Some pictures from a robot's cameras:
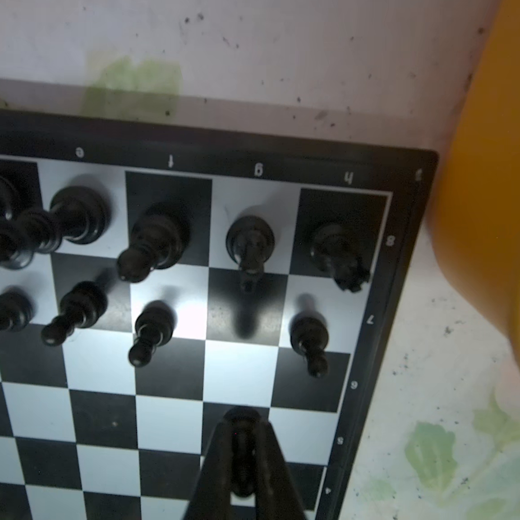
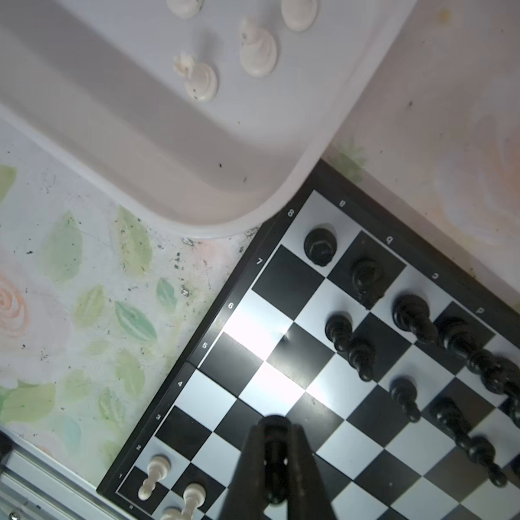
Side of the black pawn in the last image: right.
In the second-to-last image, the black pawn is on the left.
